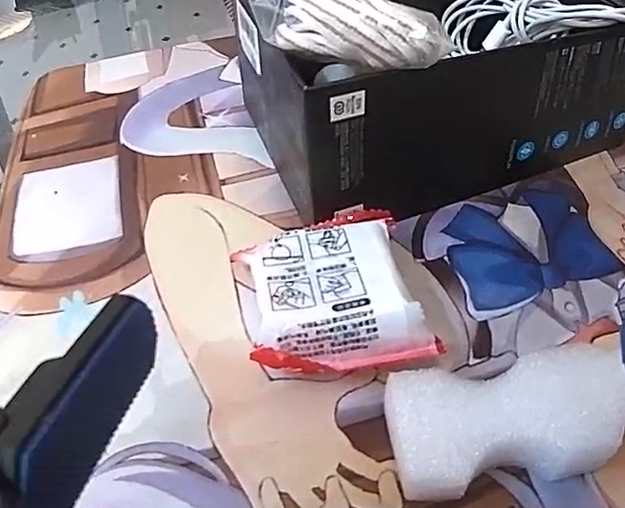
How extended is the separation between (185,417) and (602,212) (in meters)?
0.196

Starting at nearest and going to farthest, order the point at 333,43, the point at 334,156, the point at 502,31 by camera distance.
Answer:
the point at 333,43 < the point at 334,156 < the point at 502,31

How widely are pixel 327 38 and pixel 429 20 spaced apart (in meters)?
0.035

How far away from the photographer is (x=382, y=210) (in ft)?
0.705

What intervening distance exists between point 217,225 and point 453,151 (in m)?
0.105

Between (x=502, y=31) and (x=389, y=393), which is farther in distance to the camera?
(x=502, y=31)

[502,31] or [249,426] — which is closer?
[249,426]

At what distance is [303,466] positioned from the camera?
16.7 cm

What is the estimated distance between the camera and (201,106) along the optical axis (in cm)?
30.6

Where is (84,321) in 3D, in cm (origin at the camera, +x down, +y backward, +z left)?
(3.0, -20.8, 9.0)

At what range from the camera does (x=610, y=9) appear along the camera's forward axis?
21.7 cm

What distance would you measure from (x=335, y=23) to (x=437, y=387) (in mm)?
120

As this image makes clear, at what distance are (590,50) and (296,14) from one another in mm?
130

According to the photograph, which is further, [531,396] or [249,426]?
[249,426]

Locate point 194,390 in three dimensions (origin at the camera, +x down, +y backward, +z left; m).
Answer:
(0.048, -0.187, 0.041)

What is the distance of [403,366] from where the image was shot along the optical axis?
18.7 cm

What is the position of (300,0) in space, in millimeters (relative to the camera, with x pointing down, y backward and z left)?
(-84, -172, 5)

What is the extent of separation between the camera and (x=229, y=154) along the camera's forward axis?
27.4 cm

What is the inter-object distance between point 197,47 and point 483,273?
25.3cm

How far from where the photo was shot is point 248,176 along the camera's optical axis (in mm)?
263

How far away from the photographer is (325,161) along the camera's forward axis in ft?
0.651

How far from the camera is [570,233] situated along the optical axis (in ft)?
0.735

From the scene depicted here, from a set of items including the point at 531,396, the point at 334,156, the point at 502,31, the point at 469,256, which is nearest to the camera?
the point at 531,396
